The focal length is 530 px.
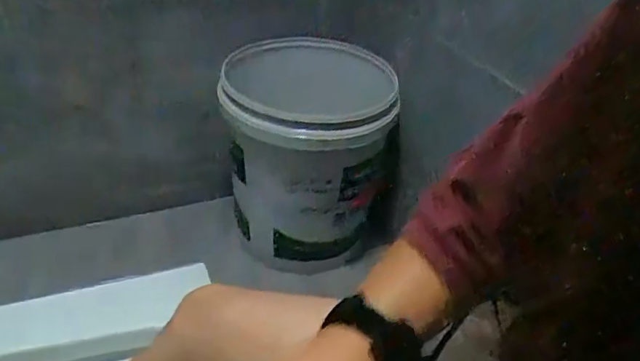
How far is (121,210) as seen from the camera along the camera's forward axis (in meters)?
1.185

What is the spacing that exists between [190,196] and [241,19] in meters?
0.453

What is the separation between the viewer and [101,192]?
1.123 meters

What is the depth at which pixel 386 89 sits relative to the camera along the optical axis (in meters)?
1.275

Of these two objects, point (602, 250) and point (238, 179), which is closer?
point (602, 250)

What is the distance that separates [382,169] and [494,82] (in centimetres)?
27.9

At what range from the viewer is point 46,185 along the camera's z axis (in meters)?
1.032

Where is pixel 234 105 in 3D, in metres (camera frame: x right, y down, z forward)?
(-0.142, -0.125, 0.878)

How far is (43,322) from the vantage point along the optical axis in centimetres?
97.5

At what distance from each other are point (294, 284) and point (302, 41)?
522mm

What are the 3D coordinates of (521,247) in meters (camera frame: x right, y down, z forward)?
(0.142, 0.047, 0.373)

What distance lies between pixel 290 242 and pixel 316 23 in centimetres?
44.4

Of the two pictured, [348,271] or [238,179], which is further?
[348,271]

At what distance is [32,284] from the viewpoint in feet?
3.675

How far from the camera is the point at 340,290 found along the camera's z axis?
117.8 cm

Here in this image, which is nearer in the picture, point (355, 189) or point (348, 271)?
point (355, 189)

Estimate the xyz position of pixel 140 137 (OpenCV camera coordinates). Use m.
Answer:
(-0.351, -0.085, 1.034)

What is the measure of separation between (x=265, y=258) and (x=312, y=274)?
10.7 centimetres

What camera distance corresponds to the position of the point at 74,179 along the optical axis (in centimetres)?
105.5

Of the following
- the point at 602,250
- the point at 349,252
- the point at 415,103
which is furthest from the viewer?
the point at 349,252

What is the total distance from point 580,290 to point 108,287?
0.925 metres

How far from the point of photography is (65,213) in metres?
1.116

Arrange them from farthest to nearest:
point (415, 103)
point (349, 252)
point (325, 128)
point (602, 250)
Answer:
point (349, 252) → point (415, 103) → point (325, 128) → point (602, 250)
